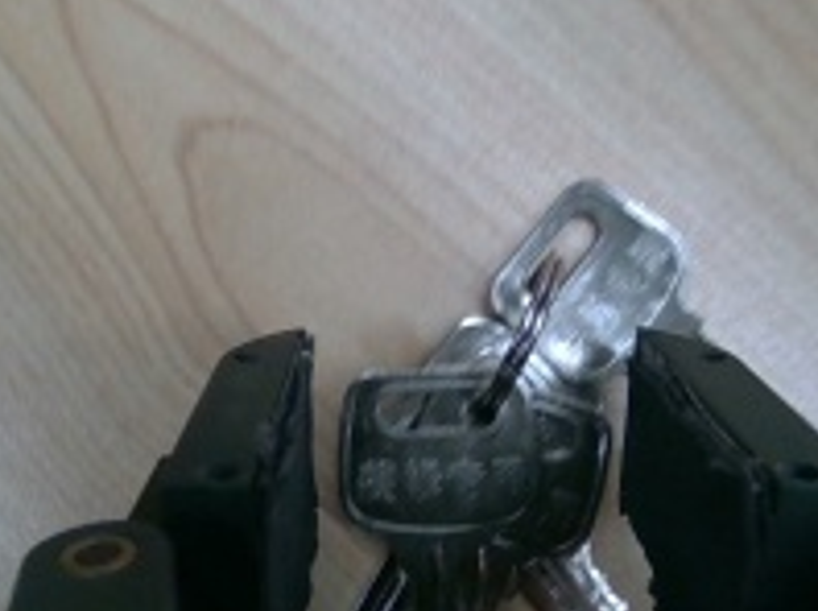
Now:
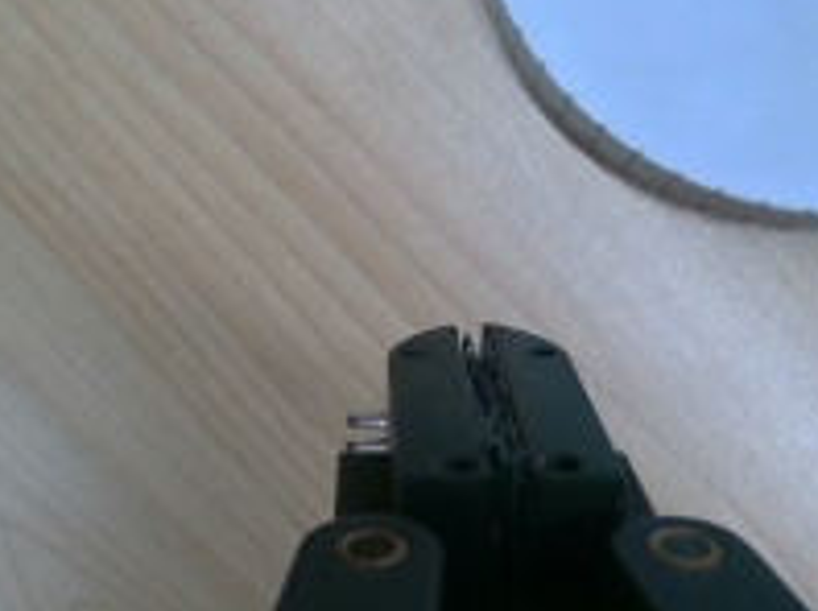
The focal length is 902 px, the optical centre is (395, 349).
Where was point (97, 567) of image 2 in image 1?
[240, 54]
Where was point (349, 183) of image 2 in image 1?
out of view
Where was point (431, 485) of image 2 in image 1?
on the gripper
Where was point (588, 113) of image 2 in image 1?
out of view
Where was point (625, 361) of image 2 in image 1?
out of view
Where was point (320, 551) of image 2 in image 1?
on the gripper
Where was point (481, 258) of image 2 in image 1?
out of view
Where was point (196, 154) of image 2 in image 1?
out of view
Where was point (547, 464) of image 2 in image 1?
on the gripper
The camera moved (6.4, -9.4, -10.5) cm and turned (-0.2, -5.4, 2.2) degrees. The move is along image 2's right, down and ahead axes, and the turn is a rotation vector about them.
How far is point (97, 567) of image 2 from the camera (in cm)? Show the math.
Same point in image 1: (240, 54)
Lens distortion: small
Without the rotation = (240, 54) rotated by (0.2, 5.4, -2.2) degrees = (315, 59)
Shift in y = 59 - 567 = -508 px
Pixels from centre = 59 - 349 = -290 px
Depth = (focal length · move down - pixels from centre · move ahead) / shift = (902 · (-9.4) - (-290) · (-10.5)) / (-508) = (-8478.8 - 3045) / (-508) = -11523.8 / (-508) = 22.7 cm
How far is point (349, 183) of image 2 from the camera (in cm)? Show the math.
Same point in image 1: out of view, so can't triangulate
Estimated depth ≈ 22.4 cm
